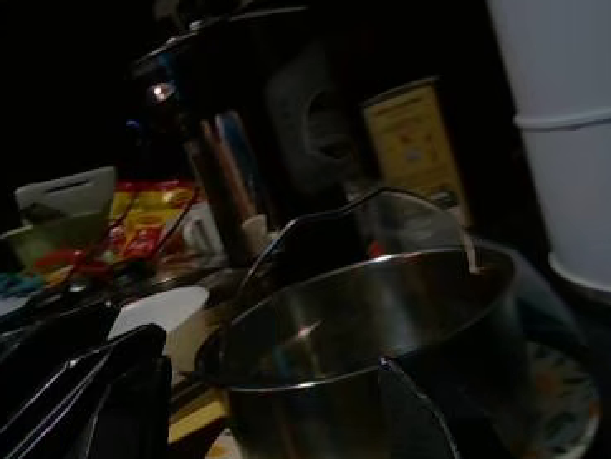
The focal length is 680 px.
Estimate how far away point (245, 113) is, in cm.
59.1
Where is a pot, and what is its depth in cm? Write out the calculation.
Pixel: (315, 436)
Edges: (242, 447), (515, 316)
Size in pixels = √((515 - 242)² + (447 - 316)²) = 303 px
Physical size ≈ 12.7 cm
Distance from the camera = focal length × physical size / size in pixels = 680 × 12.7 / 303 = 28.5 cm
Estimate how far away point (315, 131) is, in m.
0.604
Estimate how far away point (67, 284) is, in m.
1.051
